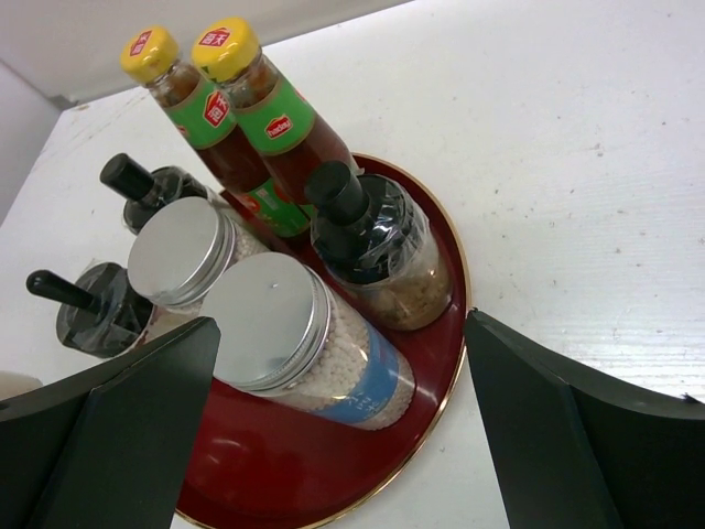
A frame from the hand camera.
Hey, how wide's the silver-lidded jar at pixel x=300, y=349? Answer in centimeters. about 5.6 centimeters
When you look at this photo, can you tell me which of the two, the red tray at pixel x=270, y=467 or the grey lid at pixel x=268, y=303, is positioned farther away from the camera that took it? the red tray
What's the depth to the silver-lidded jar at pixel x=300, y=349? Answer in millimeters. about 161 millimeters
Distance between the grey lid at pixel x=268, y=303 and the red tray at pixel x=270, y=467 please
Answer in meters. about 0.181 meters
